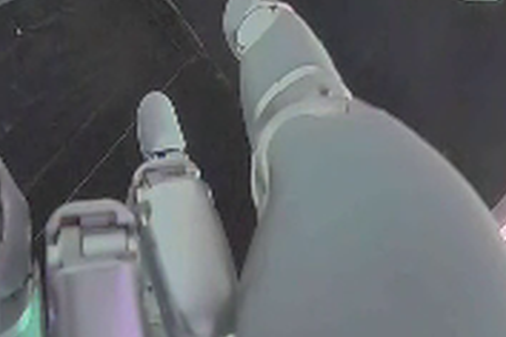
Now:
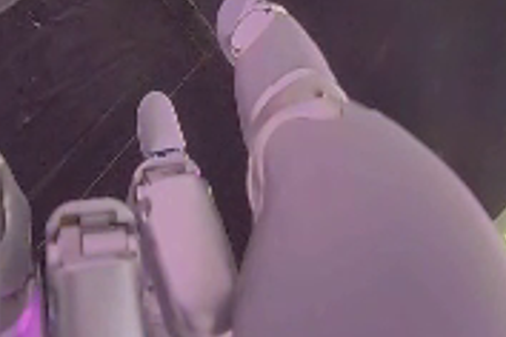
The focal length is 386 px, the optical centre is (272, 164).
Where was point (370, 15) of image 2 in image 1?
[352, 19]
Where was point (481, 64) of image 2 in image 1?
[464, 66]
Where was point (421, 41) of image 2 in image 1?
[404, 44]
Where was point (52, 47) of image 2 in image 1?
[34, 55]
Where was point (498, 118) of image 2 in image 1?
[482, 120]
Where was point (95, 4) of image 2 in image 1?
[77, 11]
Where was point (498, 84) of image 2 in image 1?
[482, 86]
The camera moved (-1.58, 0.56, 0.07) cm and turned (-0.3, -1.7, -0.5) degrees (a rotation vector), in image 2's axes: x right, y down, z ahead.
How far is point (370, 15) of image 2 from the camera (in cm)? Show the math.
Match in image 1: (352, 19)
Lens distortion: too large to triangulate
Estimated depth: about 99.1 cm
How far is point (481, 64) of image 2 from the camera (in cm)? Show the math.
Match in image 1: (464, 66)
Lens distortion: too large to triangulate
Estimated depth: about 100.9 cm
